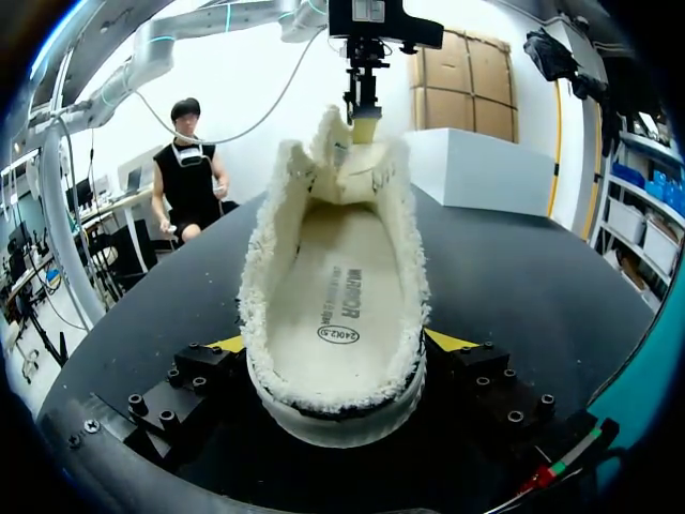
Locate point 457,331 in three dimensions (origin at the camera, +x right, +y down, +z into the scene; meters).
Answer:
(0.071, 0.048, 0.123)

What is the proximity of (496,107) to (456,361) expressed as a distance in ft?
5.699

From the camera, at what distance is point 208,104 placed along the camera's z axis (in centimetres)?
126.4

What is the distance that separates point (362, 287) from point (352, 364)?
0.051 m

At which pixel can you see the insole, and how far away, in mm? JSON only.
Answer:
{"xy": [343, 311], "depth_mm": 107}

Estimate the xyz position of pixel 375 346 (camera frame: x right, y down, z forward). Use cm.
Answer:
(1.3, 3.8, 8.8)

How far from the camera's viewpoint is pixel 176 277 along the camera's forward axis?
179mm

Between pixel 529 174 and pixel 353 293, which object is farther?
pixel 529 174

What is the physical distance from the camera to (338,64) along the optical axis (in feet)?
3.697

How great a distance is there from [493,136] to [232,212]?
1611 mm

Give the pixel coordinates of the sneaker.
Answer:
(268, 311)

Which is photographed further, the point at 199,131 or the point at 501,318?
the point at 199,131

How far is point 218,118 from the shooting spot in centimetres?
133.1

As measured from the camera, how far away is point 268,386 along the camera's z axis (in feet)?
0.197

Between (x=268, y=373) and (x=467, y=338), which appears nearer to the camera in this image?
(x=268, y=373)

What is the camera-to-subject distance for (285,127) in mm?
1379

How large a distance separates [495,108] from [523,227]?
1412 millimetres

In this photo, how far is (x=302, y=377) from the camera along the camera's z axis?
71mm

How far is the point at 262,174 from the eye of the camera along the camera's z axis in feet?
5.124
